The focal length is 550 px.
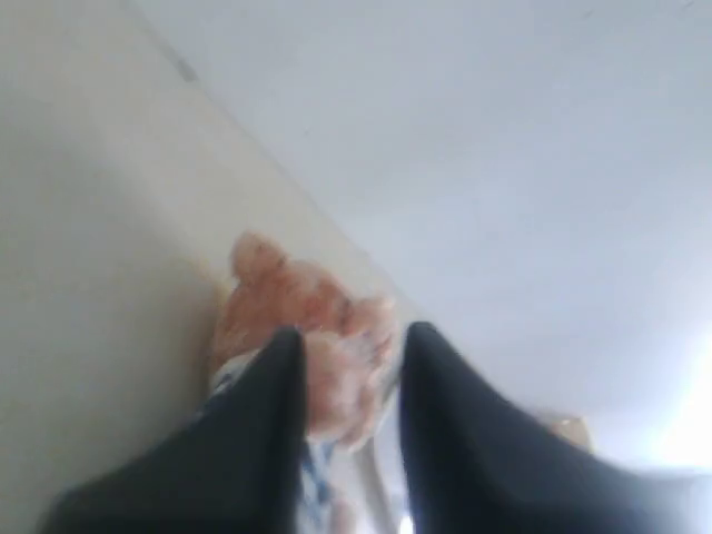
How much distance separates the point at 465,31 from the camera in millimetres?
398

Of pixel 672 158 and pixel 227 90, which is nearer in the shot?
pixel 227 90

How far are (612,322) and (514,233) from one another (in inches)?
14.37

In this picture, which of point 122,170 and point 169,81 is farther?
point 169,81

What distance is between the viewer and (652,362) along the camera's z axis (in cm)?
105.0

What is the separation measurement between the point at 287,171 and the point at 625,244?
0.425m

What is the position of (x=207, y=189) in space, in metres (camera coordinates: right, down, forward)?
(-0.110, -0.039, 0.411)

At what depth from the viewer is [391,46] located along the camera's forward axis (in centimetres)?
40.5

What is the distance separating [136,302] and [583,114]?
1.275 ft

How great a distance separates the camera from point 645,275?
0.745 meters

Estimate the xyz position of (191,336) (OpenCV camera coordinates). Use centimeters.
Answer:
(-10.4, 6.1, 35.3)

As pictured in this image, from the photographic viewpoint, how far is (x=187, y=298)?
35.8 centimetres

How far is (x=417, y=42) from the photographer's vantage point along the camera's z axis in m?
0.403

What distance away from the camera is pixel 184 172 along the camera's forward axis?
1.283ft

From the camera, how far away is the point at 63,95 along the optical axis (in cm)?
30.8

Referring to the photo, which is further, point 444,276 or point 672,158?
point 444,276

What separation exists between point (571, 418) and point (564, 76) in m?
1.197

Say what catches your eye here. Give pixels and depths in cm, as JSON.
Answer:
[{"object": "bear", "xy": [278, 295], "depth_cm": 28.7}]
